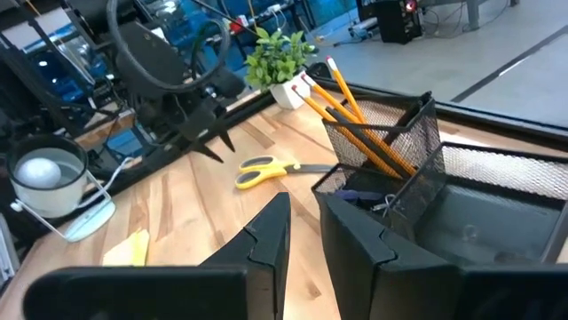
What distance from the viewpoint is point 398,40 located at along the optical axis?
3.209 m

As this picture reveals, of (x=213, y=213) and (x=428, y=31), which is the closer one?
(x=213, y=213)

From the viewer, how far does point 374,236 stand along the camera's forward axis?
72 millimetres

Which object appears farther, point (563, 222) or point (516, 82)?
point (516, 82)

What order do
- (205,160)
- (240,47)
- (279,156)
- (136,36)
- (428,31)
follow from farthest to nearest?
(240,47) → (428,31) → (205,160) → (279,156) → (136,36)

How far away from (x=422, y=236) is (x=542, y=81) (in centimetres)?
209.1

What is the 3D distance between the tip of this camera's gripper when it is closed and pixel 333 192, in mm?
232

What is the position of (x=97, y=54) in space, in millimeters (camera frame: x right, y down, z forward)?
(-210, -116, 324)

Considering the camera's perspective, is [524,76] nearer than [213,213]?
No

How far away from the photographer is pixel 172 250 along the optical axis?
1.326 feet

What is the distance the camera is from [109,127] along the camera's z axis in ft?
4.908

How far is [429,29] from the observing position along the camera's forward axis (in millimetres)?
3117

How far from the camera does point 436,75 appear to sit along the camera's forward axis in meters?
2.293

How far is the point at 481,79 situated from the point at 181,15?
150.96 inches

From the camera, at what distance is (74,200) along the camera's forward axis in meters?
0.530

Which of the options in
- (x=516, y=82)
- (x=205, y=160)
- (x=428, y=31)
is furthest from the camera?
(x=428, y=31)

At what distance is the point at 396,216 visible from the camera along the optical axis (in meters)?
0.256

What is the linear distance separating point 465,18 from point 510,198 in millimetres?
3387

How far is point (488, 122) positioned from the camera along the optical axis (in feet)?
1.127

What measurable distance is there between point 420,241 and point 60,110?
2275mm

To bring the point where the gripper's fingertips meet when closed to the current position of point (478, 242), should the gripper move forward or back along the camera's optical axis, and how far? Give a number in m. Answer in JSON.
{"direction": "forward", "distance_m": 0.132}

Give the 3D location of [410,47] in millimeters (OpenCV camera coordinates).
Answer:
(1336, -1137, 2993)

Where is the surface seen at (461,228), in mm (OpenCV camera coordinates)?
(162, 64, 258)

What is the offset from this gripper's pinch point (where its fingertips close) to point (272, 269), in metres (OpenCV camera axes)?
(-0.012, 0.003, -0.053)

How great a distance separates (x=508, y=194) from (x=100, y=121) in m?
1.825

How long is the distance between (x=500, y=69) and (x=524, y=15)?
1023 mm

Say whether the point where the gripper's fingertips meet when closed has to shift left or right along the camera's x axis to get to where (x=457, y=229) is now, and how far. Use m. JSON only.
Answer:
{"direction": "right", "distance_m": 0.148}
